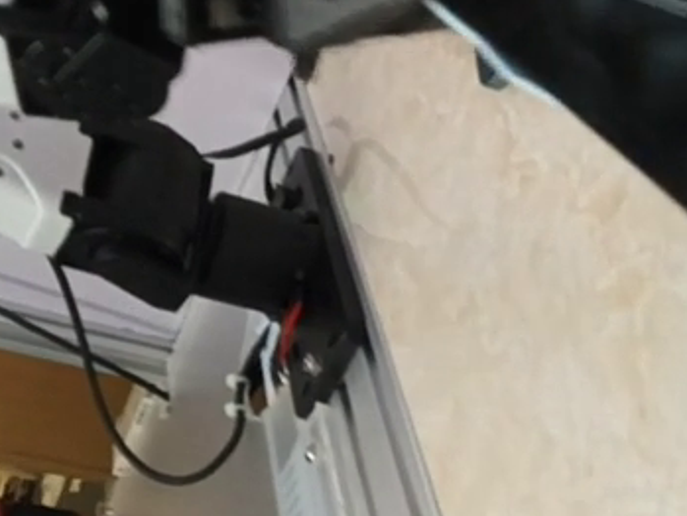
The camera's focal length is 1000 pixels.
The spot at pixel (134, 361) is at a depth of 87.0 centimetres.
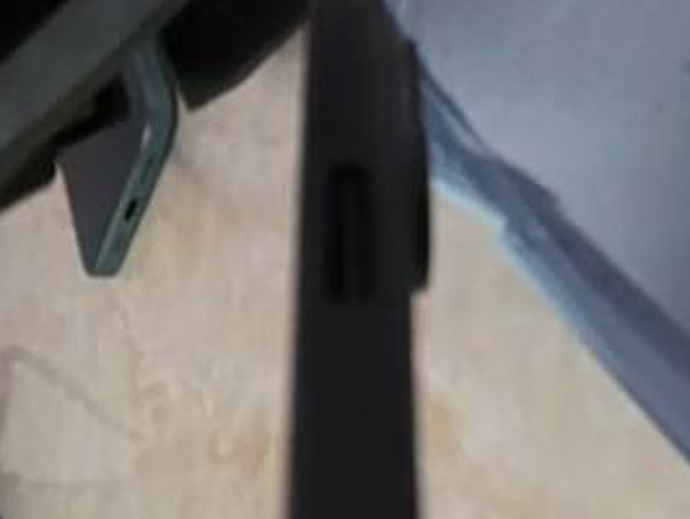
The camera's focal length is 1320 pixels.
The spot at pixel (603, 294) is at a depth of 18.8 centimetres.
